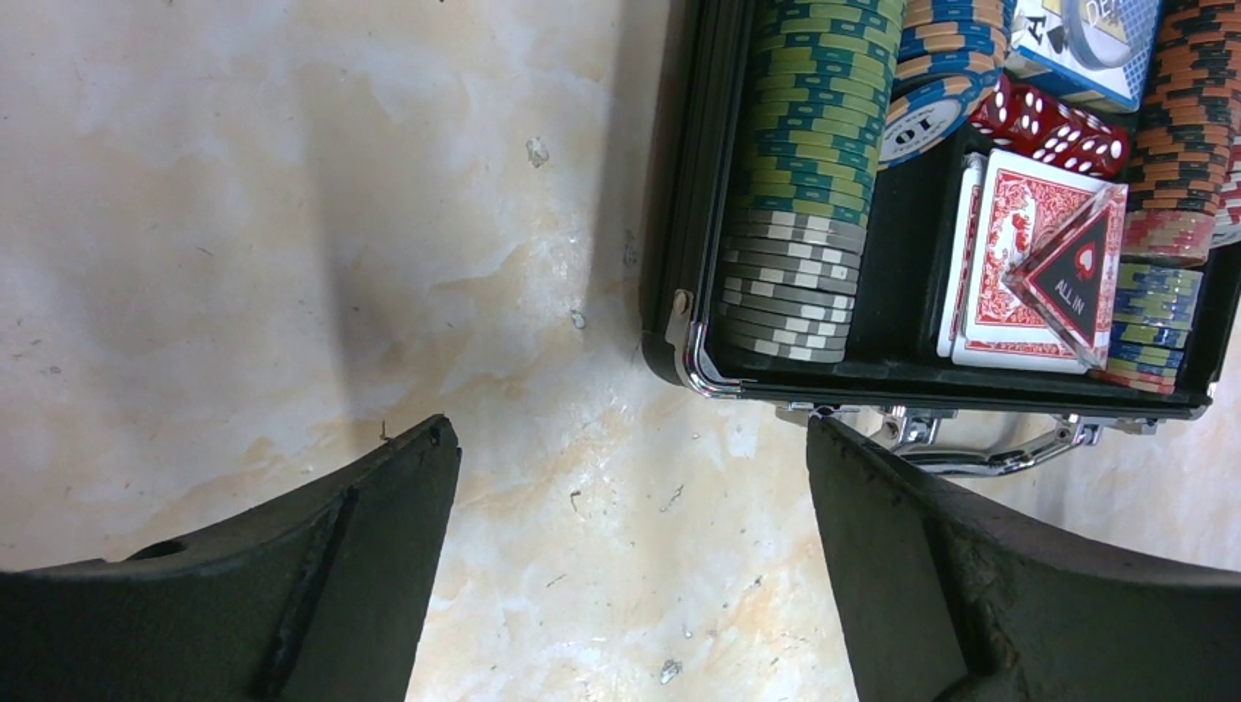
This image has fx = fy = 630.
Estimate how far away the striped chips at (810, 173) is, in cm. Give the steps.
Actual size ≈ 3.7 cm
Edge pixels: (731, 160), (874, 184)
Apparent size = √((874 − 731)² + (184 − 160)²) = 145 px
Distance from the camera = focal length × actual size ÷ apparent size = 630 × 3.7 ÷ 145 = 16.1 cm
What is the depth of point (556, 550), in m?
0.192
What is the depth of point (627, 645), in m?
0.210
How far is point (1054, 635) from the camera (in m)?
0.062
